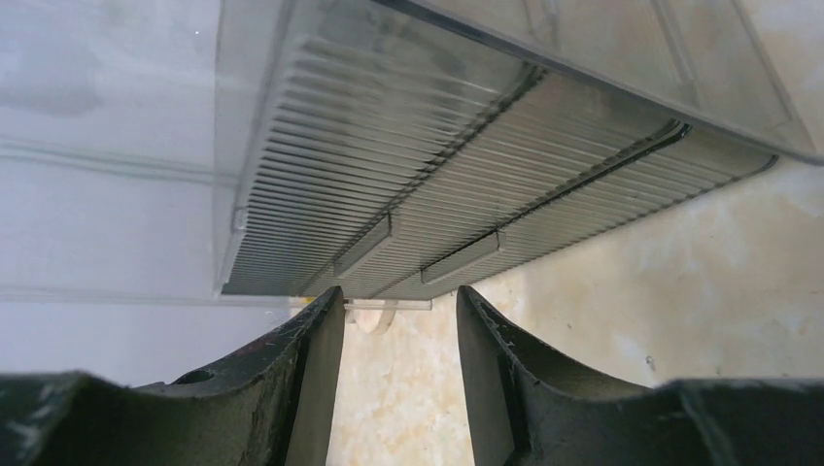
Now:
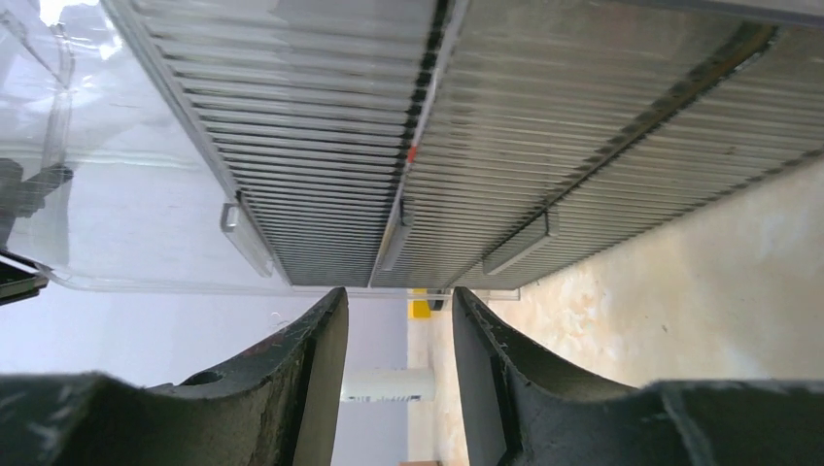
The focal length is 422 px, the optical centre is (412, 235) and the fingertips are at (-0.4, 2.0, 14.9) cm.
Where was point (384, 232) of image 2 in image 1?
[354, 244]
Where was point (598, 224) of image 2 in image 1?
[527, 243]
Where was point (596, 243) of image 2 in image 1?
[517, 259]
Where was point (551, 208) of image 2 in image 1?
[501, 228]
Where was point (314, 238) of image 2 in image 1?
[281, 248]
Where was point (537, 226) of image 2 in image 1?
[487, 242]
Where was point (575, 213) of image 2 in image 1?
[517, 233]
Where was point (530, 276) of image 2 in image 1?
[450, 287]
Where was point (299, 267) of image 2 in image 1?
[245, 275]
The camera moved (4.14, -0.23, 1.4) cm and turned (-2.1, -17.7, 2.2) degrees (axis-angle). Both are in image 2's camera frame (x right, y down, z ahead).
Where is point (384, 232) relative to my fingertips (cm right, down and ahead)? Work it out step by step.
Match in image 1: (354, 244)
Lens distortion: small
Corrected for the turn = (354, 244) rotated by (2.1, 17.7, -2.2) degrees = (486, 228)
Parallax in x = 486 − 384 = 102 px
Pixels from centre = 486 − 412 = 74 px
Depth = (focal length × move right − pixels from centre × move ahead) ÷ parallax = (422 × 4.14 − 74 × 1.4) ÷ 102 = (1747.08 − 103.6) ÷ 102 = 1643.48 ÷ 102 = 16.1 cm
Right of the camera = (x − centre x) × depth ÷ focal length = (384 − 412) × 16.1 ÷ 422 = -1.1 cm
Down from the camera = (y − centre y) × depth ÷ focal length = (232 − 235) × 16.1 ÷ 422 = -0.1 cm
Offset = (right, down, depth) − fingertips = (-1.1, -0.1, 16.1) − (-0.4, 2.0, 14.9) = (-0.7, -2.1, 1.2) cm
Would closing now pinch that exact spot? no
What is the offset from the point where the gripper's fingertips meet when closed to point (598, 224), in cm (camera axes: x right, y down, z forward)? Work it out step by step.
Match in image 1: (527, 243)
Lens distortion: small
Corrected for the turn = (527, 243) rotated by (2.1, 17.7, -2.2) degrees = (685, 220)
Parallax in x = 685 − 598 = 87 px
Pixels from centre = 685 − 412 = 273 px
Depth = (focal length × move right − pixels from centre × move ahead) ÷ parallax = (422 × 4.14 − 273 × 1.4) ÷ 87 = (1747.08 − 382.2) ÷ 87 = 1364.88 ÷ 87 = 15.7 cm
Right of the camera = (x − centre x) × depth ÷ focal length = (598 − 412) × 15.7 ÷ 422 = 6.9 cm
Down from the camera = (y − centre y) × depth ÷ focal length = (224 − 235) × 15.7 ÷ 422 = -0.4 cm
Offset = (right, down, depth) − fingertips = (6.9, -0.4, 15.7) − (-0.4, 2.0, 14.9) = (7.3, -2.4, 0.8) cm
Would closing now pinch that exact spot? no
